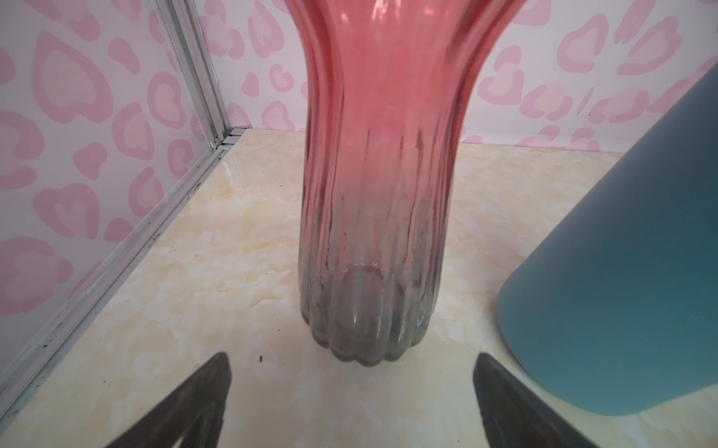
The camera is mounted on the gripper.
Q1. If I'm the end effector, what's the offset to the teal tapered vase at [622, 271] from my fingertips? Answer in mm. Roughly is fine. Say it as you would aloud.
A1. right: one hundred twenty-nine millimetres; up: sixteen millimetres; forward: thirty-three millimetres

Q2. What lateral offset do the fingertips have to make up to be aligned with the aluminium rail at [116, 252]? Answer in mm. Roughly is fine. Say it as you would aloud.
A2. left: two hundred eighty millimetres

Q3. Robot, how far forward along the tool axis is the aluminium rail at [116, 252] from your fingertips? Answer in mm. Roughly is fine. Say it as you would aloud.
A3. two hundred one millimetres

